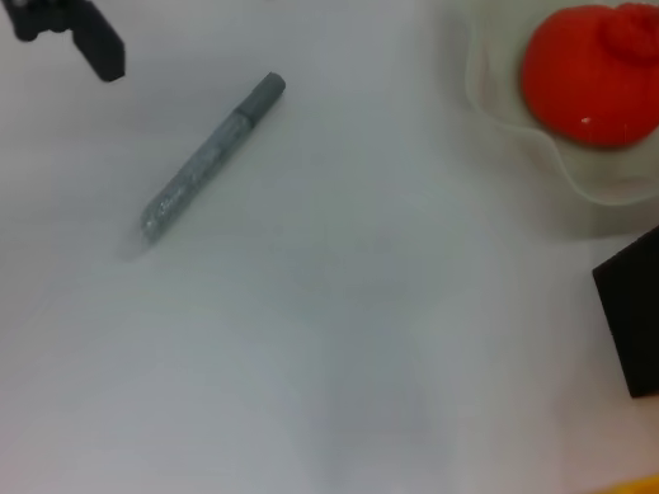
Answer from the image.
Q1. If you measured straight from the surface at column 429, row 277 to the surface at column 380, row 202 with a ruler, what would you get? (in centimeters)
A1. 4.9 cm

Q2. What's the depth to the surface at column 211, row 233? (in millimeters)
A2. 392 mm

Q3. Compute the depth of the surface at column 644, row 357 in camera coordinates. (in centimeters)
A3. 38.9 cm

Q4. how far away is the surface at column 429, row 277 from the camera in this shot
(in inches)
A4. 16.0 in

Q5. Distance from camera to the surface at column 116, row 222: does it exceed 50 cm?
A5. no

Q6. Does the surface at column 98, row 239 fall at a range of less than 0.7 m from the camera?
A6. yes

